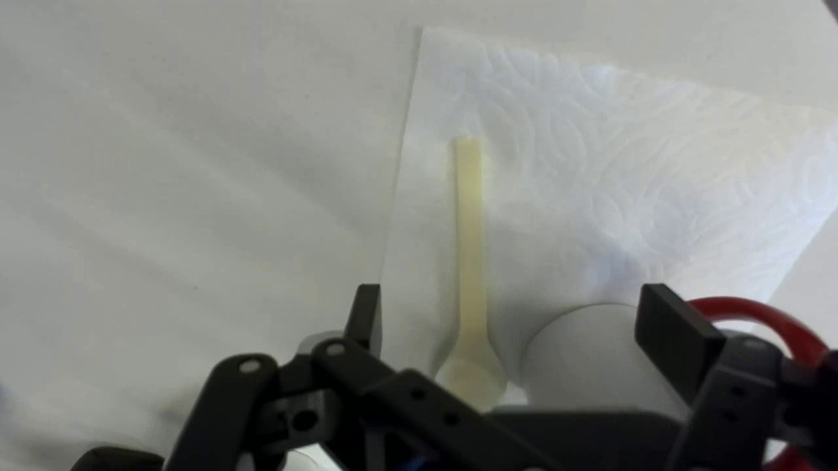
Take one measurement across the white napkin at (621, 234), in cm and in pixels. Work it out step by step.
Real size ≈ 17.4 cm
Endpoints: (397, 194), (790, 265)
Size in the image = sqrt((790 - 397)^2 + (265 - 194)^2) = 399 px
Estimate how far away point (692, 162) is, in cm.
18.5
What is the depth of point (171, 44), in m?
0.16
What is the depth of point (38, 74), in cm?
16.9
